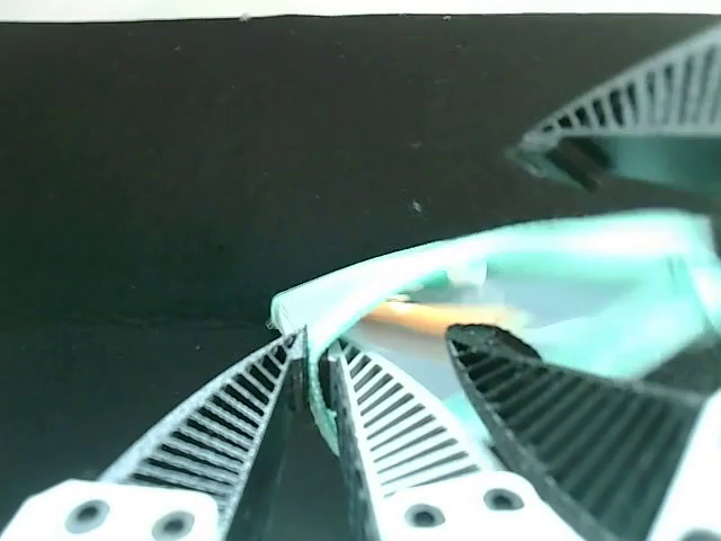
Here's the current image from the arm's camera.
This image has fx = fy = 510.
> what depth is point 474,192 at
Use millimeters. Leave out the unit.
314
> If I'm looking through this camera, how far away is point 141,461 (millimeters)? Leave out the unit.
91
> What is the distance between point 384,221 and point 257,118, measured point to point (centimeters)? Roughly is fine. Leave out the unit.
11
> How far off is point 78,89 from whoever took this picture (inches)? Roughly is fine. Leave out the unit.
13
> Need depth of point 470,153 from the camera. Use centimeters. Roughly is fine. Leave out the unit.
32
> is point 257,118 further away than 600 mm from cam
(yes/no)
no
